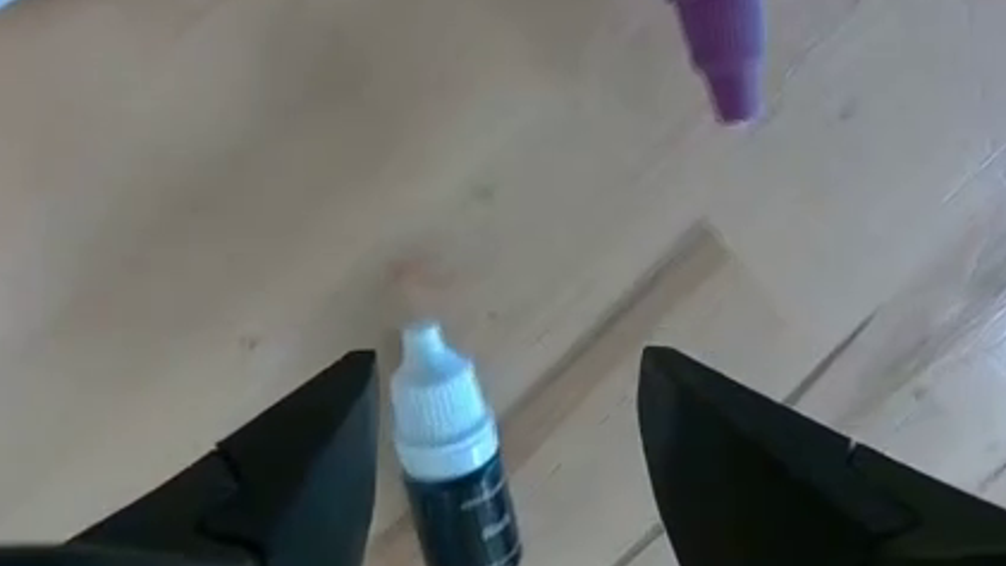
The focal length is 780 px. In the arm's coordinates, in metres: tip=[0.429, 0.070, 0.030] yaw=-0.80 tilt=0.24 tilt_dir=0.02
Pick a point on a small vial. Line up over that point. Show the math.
Small vial: at (452, 464)
Spot straight below the gripper: (476, 321)
Gap right in the image: about -0.007 m
Gap up in the image: about -0.021 m
Image right, in the arm's axes = (cos(yaw), sin(yaw)) = (cos(-0.80), sin(-0.80)) = (0.697, -0.717)
Image up, in the arm's axes = (-sin(yaw), cos(yaw)) = (0.717, 0.697)
Move = gap right * image right + gap up * image up = -0.007 * (0.697, -0.717) + (-0.021) * (0.717, 0.697) = (-0.020, -0.010) m
New position = tip + move = (0.429, 0.070) + (-0.020, -0.010) = (0.409, 0.060) m
Length of the move = sqrt((-0.020)^2 + (-0.010)^2) = 0.022 m
Lined up already (within 0.02 m)? 0.022 >= 0.02, so no
